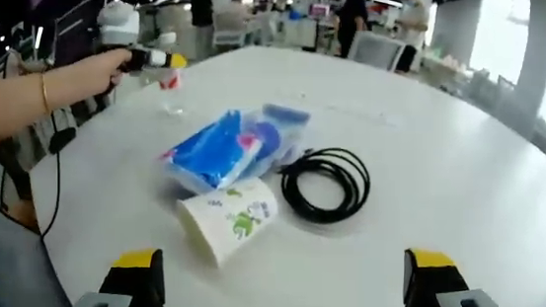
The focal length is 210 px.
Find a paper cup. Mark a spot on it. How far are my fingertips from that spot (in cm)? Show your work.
Where the fingertips would meet: at (298, 246), depth ≈ 12.8 cm
Paper cup: at (221, 219), depth ≈ 15.6 cm
Ahead = object depth - fingertip depth = 15.6 - 12.8 = 2.8 cm
Right of the fingertips ≈ -5.8 cm
Down from the fingertips ≈ -0.9 cm
Distance = sqrt(ahead^2 + right^2 + down^2) = sqrt(2.8^2 + (-5.8)^2 + (-0.9)^2) = 6.5 cm
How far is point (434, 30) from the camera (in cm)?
324.1
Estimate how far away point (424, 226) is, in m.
0.215
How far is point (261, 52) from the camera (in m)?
0.890
